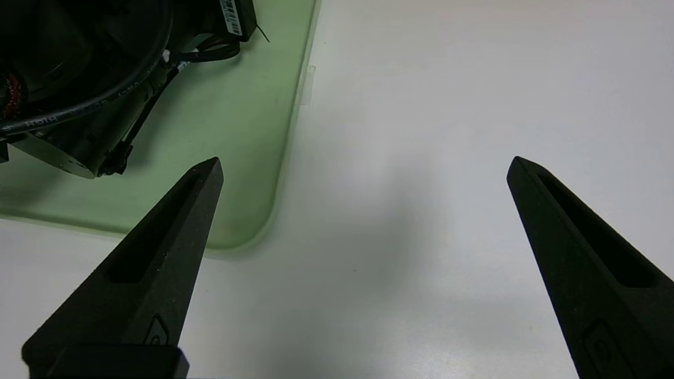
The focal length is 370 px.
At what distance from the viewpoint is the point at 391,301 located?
222 millimetres

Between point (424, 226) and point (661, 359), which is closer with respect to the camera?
point (661, 359)

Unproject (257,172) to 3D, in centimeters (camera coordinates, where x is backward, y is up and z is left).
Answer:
(-25.0, 1.1, 5.4)

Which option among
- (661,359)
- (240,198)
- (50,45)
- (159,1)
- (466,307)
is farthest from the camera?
(240,198)

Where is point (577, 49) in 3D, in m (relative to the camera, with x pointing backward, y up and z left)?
(-0.269, 0.101, -0.173)

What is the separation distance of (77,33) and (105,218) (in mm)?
125

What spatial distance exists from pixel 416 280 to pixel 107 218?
0.673ft

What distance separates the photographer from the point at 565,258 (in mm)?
92

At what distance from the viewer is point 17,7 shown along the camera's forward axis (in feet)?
0.49

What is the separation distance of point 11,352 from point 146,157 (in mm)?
143

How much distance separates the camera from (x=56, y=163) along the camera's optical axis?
19.7cm

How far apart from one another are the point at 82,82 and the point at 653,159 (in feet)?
1.08

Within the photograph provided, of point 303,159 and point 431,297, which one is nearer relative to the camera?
point 431,297

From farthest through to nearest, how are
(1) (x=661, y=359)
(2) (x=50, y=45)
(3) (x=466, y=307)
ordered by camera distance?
(3) (x=466, y=307)
(2) (x=50, y=45)
(1) (x=661, y=359)

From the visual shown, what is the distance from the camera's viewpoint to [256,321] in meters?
0.22

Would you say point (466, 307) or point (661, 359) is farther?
point (466, 307)

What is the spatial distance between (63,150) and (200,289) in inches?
4.24

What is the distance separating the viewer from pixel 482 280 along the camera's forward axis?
222 millimetres

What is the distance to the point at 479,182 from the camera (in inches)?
9.49

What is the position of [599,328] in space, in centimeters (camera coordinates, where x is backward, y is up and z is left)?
(-7.9, -2.9, -5.5)

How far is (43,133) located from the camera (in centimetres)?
16.8

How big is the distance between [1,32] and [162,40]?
2.44 inches

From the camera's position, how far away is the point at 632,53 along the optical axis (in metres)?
0.27
